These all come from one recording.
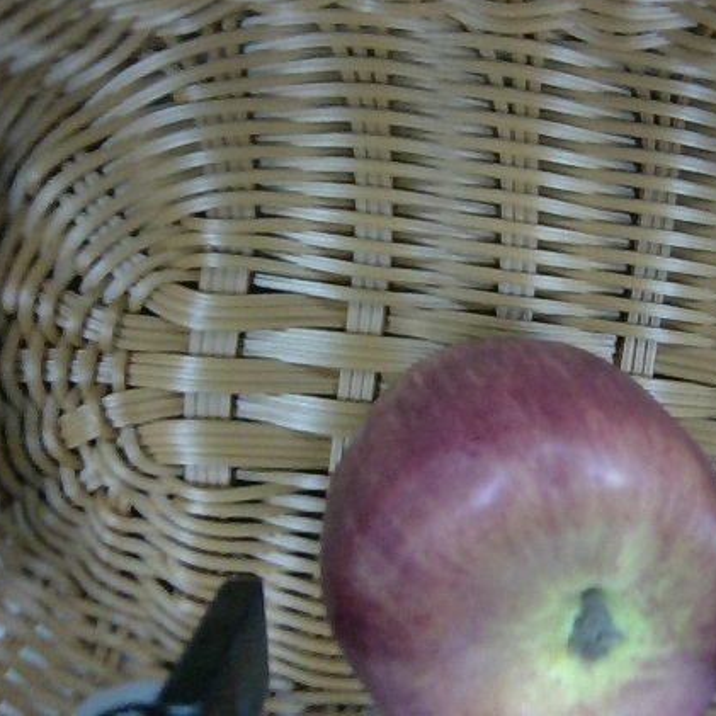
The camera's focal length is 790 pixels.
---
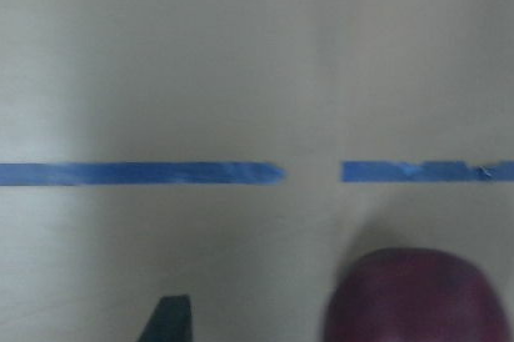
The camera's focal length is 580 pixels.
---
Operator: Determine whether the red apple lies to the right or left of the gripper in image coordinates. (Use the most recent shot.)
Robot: Right
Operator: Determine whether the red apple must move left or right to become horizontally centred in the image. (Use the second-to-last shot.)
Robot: Left
